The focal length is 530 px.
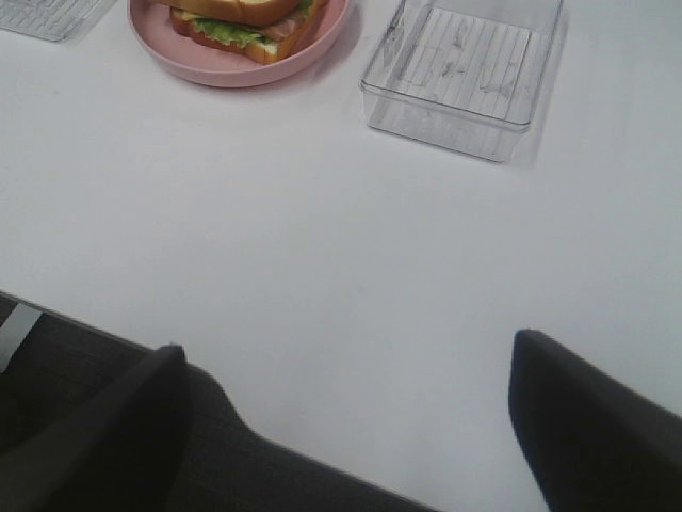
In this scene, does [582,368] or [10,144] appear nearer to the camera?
[582,368]

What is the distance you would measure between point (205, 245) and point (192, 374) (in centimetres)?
9.6

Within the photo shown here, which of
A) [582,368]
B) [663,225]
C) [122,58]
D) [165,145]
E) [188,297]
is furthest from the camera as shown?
[122,58]

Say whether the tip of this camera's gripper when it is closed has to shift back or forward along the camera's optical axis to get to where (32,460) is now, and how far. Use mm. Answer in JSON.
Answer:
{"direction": "back", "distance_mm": 45}

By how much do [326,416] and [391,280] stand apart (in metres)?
0.10

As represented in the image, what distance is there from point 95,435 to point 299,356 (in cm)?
27.4

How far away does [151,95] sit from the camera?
473 millimetres

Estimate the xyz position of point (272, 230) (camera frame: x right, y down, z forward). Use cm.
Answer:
(-5.2, -0.5, 40.1)

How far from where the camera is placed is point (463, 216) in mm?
407

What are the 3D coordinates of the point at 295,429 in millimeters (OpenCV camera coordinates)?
(-28, 118, 327)

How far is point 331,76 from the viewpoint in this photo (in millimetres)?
485

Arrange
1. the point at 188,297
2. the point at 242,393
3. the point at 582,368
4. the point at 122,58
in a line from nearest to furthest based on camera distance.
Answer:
the point at 582,368 → the point at 242,393 → the point at 188,297 → the point at 122,58

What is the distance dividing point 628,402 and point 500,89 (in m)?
0.43

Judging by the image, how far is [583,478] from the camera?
0.09 meters

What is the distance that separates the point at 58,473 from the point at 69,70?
0.50 m

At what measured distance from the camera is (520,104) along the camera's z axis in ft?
1.53

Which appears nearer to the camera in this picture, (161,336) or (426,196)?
(161,336)

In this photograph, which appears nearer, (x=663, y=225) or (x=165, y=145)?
(x=663, y=225)

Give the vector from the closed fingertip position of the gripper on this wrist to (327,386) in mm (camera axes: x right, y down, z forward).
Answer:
(-9, 64, 220)

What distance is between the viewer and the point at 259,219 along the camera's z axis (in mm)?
406

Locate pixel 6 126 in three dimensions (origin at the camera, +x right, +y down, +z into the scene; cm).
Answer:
(-28.3, -9.3, 45.5)

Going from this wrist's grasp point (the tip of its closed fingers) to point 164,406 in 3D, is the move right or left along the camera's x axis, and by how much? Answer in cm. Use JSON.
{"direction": "left", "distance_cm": 3.5}

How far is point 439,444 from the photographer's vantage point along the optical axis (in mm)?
322

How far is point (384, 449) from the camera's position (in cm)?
32.1

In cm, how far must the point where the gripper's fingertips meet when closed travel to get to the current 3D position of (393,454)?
22.4

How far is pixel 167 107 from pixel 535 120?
316 mm

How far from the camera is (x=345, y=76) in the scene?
48.5 cm
